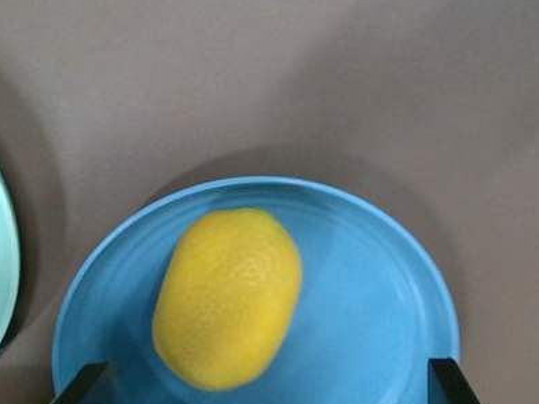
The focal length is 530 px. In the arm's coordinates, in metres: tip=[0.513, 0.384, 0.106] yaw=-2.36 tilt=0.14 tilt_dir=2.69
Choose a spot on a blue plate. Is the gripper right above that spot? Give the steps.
Blue plate: at (373, 323)
Spot straight below the gripper: (273, 291)
Error right in the picture ≈ 0.050 m
Error up in the picture ≈ -0.044 m
Picture right, in the arm's axes = (cos(yaw), sin(yaw)) = (cos(-2.36), sin(-2.36)) = (-0.710, -0.704)
Picture up, in the arm's axes = (-sin(yaw), cos(yaw)) = (0.704, -0.710)
Move = error right * picture right + error up * picture up = 0.050 * (-0.710, -0.704) + (-0.044) * (0.704, -0.710) = (-0.066, -0.004) m
Goal = tip + move = (0.513, 0.384) + (-0.066, -0.004) = (0.447, 0.380) m
Length of the move = sqrt((-0.066)^2 + (-0.004)^2) = 0.066 m
Lined up (within 0.02 m)? 0.066 >= 0.02, so no
